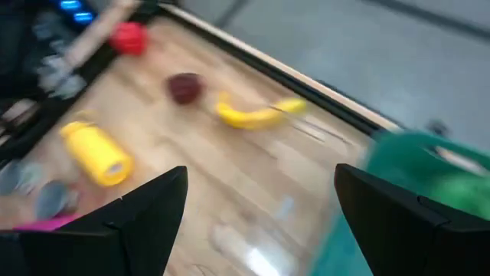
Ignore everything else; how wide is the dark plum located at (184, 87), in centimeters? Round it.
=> 7 cm.
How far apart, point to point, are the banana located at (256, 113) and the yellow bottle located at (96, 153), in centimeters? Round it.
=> 32 cm.
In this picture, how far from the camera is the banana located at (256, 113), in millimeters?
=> 462 mm.
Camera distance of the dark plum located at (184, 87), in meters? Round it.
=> 0.51 m.
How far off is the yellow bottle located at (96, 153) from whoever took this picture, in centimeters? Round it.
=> 49 cm.
